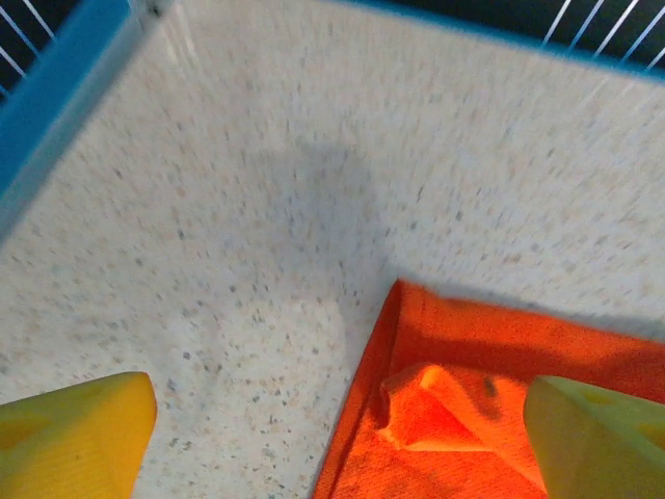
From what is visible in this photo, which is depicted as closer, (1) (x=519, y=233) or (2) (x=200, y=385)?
(2) (x=200, y=385)

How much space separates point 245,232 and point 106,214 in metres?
0.082

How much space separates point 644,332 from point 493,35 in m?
0.215

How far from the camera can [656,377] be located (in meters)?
0.192

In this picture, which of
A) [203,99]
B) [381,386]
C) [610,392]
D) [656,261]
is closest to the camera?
[610,392]

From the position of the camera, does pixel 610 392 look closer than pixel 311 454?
Yes

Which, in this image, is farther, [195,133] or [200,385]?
[195,133]

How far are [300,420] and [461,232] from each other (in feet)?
0.428

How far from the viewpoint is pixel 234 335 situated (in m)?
0.205

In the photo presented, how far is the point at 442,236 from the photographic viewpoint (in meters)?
0.225

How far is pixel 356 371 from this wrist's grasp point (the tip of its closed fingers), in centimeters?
10.8

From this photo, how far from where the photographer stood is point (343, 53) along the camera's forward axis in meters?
0.275

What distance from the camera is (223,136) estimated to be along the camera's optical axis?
0.818 ft

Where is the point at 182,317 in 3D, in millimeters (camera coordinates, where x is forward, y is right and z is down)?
(208, -77, 35)

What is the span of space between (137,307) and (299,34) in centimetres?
20.9

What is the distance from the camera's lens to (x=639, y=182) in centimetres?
23.8

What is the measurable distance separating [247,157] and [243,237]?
0.053m

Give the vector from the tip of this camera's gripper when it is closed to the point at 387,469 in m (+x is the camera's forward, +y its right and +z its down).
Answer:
(0.088, 0.023, 0.065)

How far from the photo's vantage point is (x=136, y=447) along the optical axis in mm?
88

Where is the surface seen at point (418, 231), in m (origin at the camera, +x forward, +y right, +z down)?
(0.226, 0.048, -0.010)

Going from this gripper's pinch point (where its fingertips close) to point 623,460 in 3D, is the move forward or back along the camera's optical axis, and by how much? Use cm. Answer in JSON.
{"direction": "back", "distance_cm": 3.0}

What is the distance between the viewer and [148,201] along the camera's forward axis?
233 millimetres

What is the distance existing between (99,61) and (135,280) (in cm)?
17.1

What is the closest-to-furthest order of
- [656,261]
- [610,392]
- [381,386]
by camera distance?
[610,392] < [381,386] < [656,261]

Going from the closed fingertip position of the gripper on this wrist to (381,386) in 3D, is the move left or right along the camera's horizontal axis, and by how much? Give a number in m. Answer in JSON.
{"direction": "right", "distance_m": 0.020}

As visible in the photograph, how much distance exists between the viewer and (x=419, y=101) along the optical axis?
0.260 metres

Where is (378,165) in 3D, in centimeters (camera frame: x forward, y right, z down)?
(24.2, 2.8, -5.0)
